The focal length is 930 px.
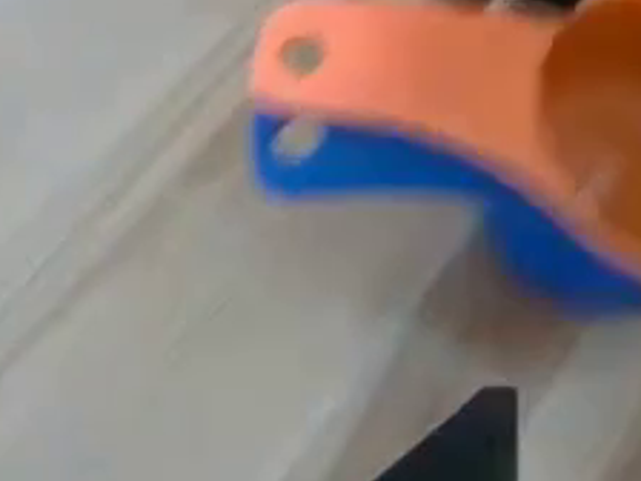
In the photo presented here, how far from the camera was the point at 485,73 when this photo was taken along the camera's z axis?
0.714 ft

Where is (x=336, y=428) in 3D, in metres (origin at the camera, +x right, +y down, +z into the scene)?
(0.005, 0.048, 0.243)

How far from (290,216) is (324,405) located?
5.2 cm

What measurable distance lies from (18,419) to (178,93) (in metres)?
0.093

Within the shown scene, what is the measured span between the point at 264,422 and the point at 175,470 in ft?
0.077

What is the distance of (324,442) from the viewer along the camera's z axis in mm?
242

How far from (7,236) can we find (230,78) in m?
0.070

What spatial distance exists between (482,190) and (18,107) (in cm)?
12.1

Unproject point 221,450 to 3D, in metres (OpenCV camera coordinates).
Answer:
(-0.023, 0.052, 0.238)

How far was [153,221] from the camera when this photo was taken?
254 millimetres

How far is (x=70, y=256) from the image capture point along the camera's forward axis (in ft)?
0.817

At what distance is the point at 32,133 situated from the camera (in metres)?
0.258

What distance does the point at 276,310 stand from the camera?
0.824ft

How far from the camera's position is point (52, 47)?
0.871 feet

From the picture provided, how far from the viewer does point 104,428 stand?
237mm

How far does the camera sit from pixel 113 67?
0.266 metres

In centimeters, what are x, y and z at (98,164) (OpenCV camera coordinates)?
(-5.5, -1.9, 25.7)

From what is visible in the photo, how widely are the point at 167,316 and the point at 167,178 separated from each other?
0.037 m
